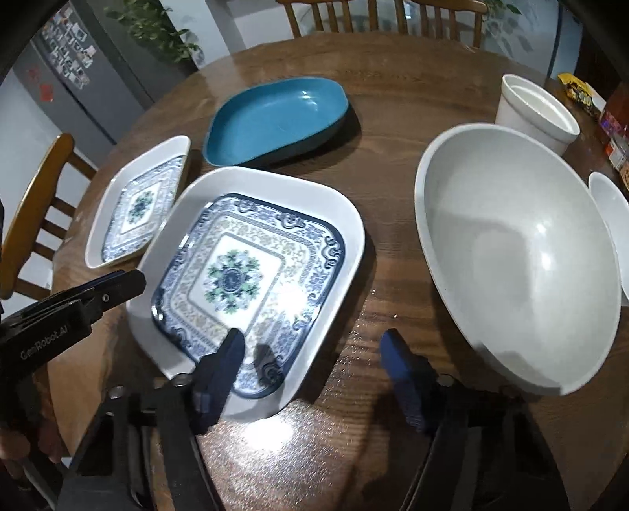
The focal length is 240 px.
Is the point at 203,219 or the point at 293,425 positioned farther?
the point at 203,219

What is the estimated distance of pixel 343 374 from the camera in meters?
0.12

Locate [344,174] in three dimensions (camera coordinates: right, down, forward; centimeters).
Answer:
(2.4, -6.9, 16.7)

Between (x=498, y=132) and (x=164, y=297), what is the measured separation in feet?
0.81

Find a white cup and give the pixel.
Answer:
(534, 114)

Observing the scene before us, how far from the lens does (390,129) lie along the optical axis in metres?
0.18

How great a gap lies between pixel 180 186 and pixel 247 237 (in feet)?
0.30

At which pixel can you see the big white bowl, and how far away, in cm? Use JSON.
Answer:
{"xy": [518, 256], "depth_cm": 11.2}

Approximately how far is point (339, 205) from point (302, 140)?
0.188 feet

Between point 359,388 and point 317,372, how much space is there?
0.080ft

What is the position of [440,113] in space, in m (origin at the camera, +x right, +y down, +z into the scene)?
(0.126, -0.154, 0.178)

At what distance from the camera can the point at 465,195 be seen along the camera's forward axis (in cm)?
11.2

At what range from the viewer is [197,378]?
0.07 meters

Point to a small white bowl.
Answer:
(613, 232)

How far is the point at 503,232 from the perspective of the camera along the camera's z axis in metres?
0.12

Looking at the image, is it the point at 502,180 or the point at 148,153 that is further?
the point at 148,153

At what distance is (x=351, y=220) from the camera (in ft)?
0.44

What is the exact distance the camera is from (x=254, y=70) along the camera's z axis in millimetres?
293

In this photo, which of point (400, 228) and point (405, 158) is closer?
point (400, 228)

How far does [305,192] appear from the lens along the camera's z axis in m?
0.15
